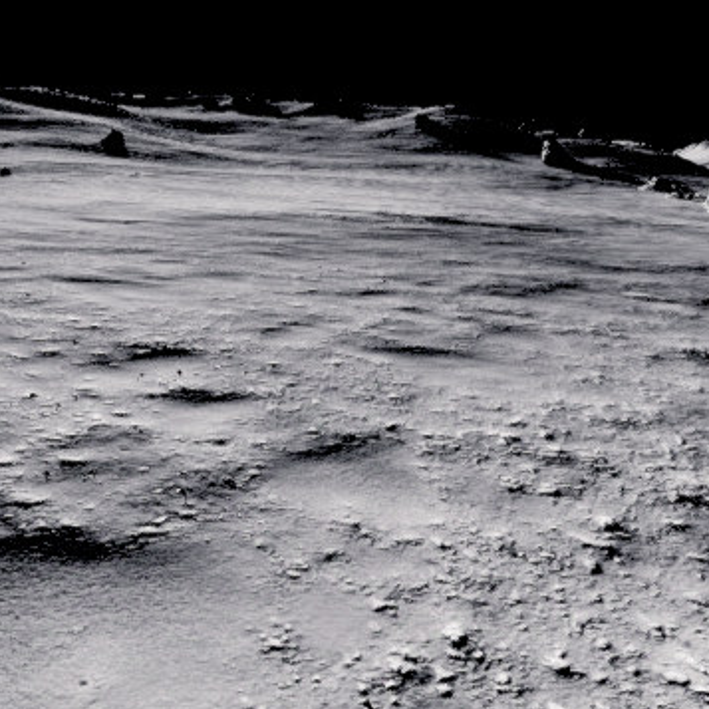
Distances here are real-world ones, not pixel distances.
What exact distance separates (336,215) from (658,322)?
1159 cm

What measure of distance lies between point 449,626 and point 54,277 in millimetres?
7007

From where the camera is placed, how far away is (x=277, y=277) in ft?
30.1

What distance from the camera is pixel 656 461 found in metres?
4.09

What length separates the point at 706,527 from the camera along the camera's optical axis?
3.33m

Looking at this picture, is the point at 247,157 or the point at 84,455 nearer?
the point at 84,455

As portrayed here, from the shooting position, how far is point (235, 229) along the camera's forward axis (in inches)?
556

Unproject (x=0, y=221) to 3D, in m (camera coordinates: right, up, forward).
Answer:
(-7.02, 2.65, 12.13)

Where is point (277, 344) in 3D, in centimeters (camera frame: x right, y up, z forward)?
(-72, 10, 576)

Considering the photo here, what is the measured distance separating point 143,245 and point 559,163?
210ft

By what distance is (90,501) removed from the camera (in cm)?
284

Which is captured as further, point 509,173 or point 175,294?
point 509,173

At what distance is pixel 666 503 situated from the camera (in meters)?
3.54

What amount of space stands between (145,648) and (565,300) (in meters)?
8.63

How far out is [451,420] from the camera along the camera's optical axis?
4.40m

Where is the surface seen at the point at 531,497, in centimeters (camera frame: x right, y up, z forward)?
(92, -75, 343)

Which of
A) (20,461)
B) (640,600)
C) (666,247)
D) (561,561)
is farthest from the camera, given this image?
(666,247)

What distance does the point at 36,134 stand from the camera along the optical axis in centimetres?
4744

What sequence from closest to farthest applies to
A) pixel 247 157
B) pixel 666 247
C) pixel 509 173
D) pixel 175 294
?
pixel 175 294 < pixel 666 247 < pixel 247 157 < pixel 509 173

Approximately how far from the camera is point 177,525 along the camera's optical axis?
274 centimetres

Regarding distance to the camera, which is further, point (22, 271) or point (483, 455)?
point (22, 271)

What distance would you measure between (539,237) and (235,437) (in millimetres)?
15550

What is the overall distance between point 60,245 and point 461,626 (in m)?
9.65
